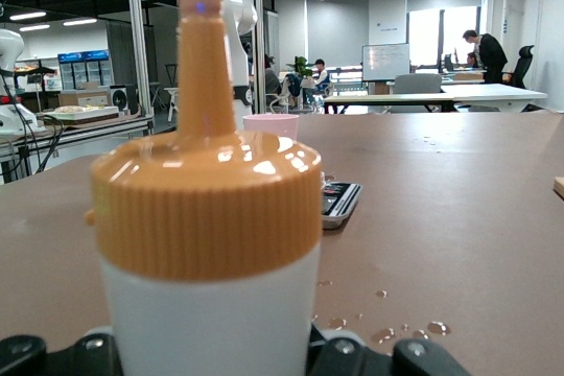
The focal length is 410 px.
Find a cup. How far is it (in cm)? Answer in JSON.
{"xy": [282, 124], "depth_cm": 51.6}
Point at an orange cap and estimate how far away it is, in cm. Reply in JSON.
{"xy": [206, 201], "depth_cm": 7.6}
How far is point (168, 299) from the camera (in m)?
0.08
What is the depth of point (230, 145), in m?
0.09
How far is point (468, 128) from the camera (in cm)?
118.0
